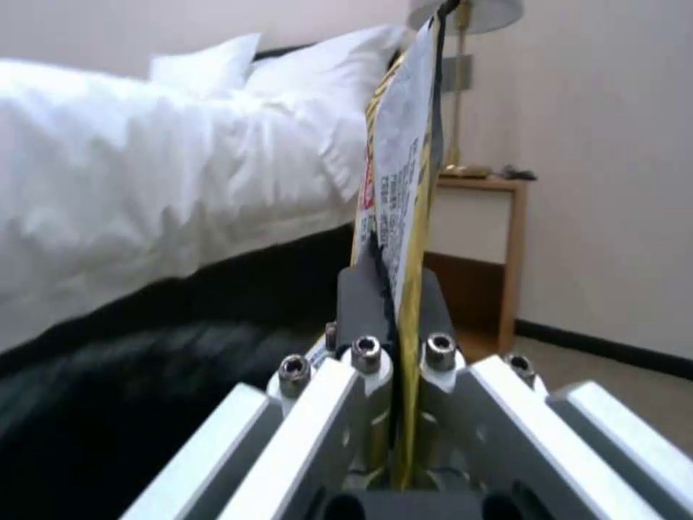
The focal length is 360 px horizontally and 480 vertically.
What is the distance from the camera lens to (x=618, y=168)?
1106 millimetres

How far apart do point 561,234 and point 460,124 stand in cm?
46.1

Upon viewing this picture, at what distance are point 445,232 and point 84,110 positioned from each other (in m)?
0.84

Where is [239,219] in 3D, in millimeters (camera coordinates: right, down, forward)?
(-199, -57, 657)

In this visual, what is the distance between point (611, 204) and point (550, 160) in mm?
212

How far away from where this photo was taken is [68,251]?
41.6 centimetres

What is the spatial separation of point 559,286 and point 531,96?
1.651 feet

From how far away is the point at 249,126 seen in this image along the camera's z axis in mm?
709

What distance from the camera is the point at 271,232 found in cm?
75.6

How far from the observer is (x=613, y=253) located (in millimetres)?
1135

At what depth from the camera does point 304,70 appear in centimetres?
136.4

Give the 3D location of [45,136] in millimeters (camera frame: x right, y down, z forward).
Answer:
(-341, -105, 400)

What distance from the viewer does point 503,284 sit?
0.96 meters

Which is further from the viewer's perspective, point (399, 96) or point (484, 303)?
point (484, 303)

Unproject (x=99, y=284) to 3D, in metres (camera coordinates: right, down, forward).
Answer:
(-0.319, 0.024, 0.456)

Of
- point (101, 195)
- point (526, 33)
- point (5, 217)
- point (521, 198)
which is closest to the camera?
point (5, 217)

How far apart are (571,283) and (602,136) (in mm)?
370

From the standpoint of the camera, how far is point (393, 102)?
12.3cm

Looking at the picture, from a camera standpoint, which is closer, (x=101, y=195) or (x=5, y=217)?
(x=5, y=217)

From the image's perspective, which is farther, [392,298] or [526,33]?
[526,33]

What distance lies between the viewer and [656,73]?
1.04 meters

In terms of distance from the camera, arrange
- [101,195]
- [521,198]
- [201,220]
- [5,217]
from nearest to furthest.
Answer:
[5,217], [101,195], [201,220], [521,198]

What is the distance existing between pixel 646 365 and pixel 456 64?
3.217 ft
